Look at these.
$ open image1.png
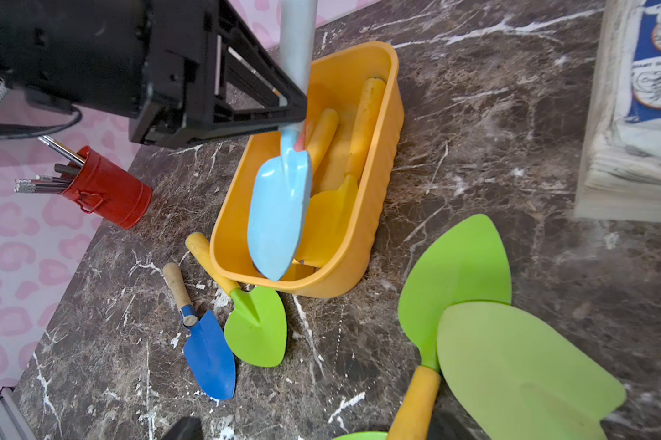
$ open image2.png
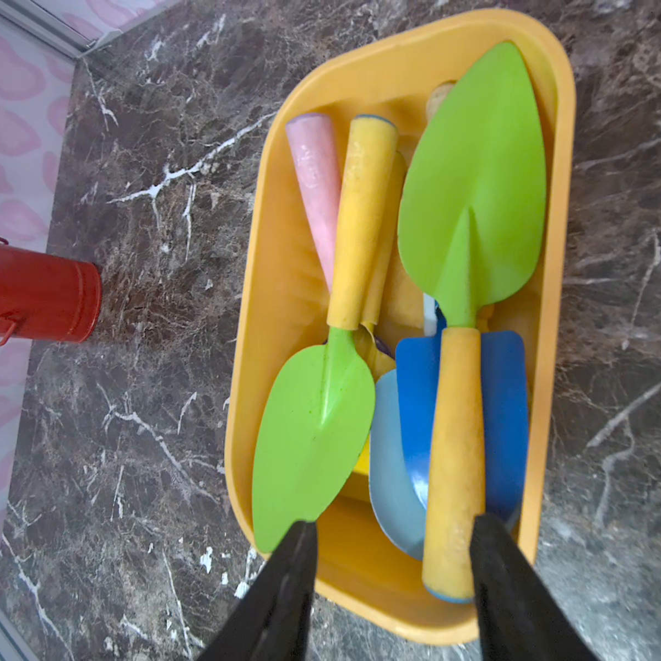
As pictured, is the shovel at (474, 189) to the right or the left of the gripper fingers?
right

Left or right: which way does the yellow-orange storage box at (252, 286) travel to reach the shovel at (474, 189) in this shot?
right

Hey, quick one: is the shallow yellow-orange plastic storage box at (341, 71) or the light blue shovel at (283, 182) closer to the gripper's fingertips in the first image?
the light blue shovel

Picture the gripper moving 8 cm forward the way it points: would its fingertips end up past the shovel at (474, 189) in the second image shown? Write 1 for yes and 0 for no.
0

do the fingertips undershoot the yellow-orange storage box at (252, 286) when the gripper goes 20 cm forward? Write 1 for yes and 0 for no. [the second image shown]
0

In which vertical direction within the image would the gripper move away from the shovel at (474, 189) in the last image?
down

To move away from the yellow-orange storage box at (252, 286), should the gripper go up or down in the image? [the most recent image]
down

